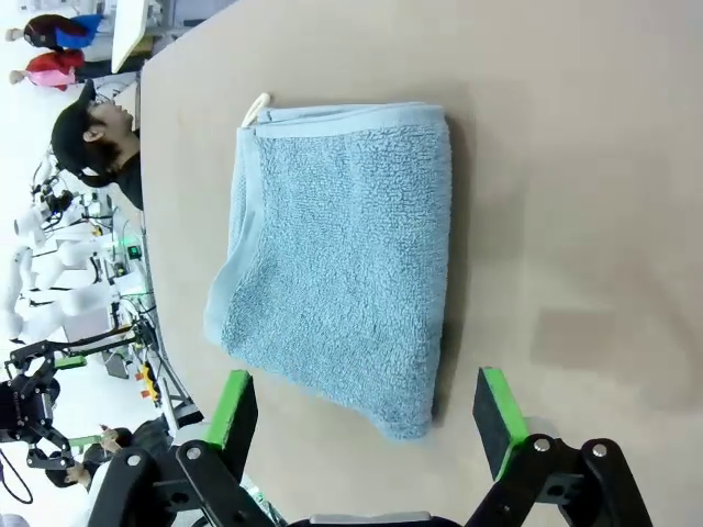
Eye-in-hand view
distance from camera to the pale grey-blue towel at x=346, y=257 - 8.0 inches
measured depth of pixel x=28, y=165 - 119.7 inches
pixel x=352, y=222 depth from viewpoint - 7.6 inches
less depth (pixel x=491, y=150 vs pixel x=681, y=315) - pixel x=681, y=315
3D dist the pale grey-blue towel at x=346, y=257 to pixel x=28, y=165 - 178.3 inches
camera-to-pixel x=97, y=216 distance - 106.4 inches
